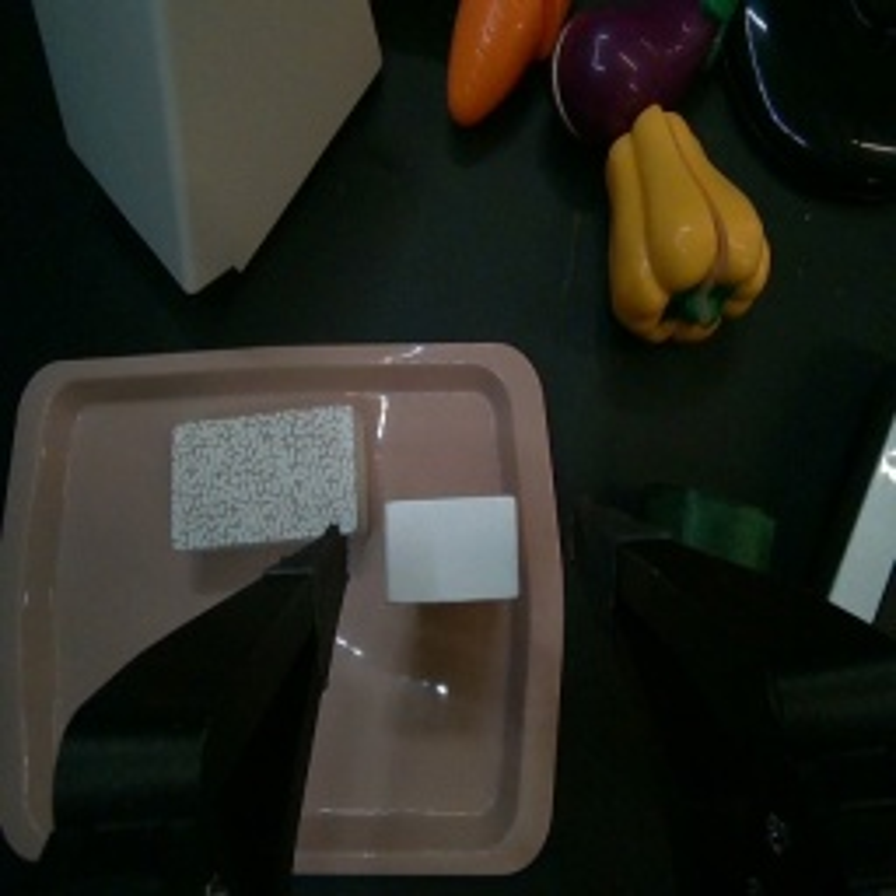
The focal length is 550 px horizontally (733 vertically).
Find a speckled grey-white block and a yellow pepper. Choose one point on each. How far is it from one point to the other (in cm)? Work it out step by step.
Speckled grey-white block: pixel (260, 474), depth ≈ 18.0 cm
Yellow pepper: pixel (684, 229), depth ≈ 16.0 cm
Gap in the image plane ≈ 14.2 cm
Depth gap = 18.0 − 16.0 = 2.0 cm
Straight-line distance = √(gap in the image plane² + depth gap²) = √(14.2² + 2.0²) = 14.3 cm
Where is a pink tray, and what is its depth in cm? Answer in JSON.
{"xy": [141, 617], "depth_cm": 20.0}
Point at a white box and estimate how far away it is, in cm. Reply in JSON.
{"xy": [211, 127], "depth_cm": 16.8}
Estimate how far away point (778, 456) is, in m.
0.193
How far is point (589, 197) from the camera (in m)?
0.203
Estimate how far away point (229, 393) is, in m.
0.203
